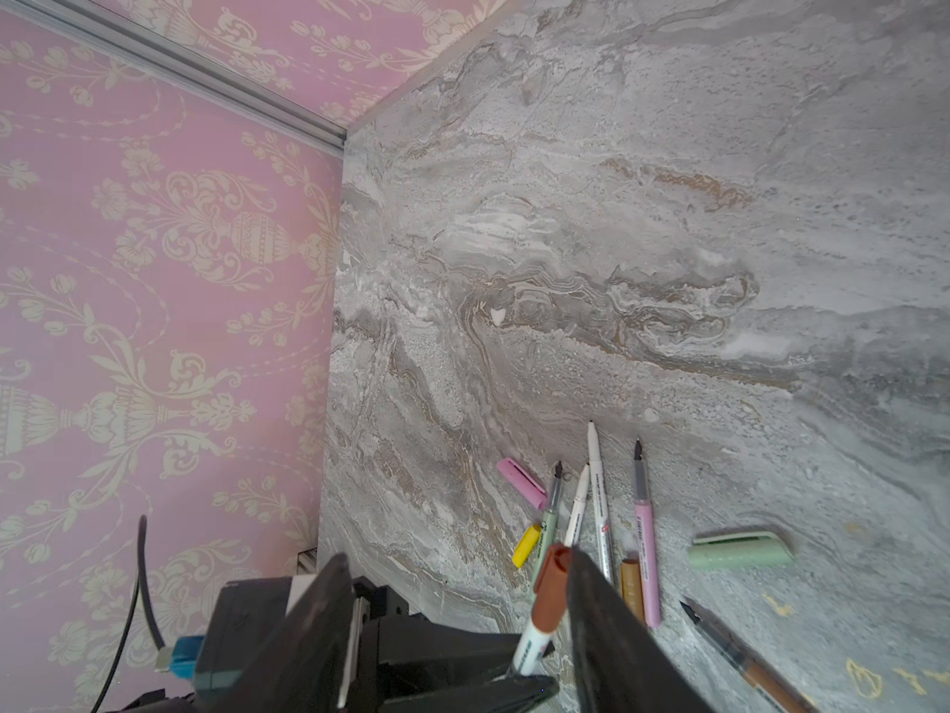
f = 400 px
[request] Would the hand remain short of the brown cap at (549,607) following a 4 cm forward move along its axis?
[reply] no
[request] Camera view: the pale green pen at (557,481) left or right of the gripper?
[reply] right
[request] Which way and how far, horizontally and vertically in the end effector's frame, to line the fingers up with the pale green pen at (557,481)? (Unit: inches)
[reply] right by 3.6 in, down by 6.6 in
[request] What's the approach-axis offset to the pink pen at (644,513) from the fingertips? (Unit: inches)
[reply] 5.9 in
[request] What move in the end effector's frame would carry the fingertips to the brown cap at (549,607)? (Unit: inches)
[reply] right by 1.4 in, down by 2.1 in, forward by 1.1 in
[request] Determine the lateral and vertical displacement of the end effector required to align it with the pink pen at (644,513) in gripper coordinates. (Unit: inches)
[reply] right by 5.6 in, down by 5.8 in
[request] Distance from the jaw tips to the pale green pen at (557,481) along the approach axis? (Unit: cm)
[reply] 20.1 cm
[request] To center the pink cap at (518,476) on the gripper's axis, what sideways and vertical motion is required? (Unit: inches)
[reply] right by 2.5 in, down by 7.3 in
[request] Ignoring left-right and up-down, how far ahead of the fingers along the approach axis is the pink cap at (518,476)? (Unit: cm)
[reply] 22.6 cm
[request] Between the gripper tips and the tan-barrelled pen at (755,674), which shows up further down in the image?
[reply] the tan-barrelled pen at (755,674)
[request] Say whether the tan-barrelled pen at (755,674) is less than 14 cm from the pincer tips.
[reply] no
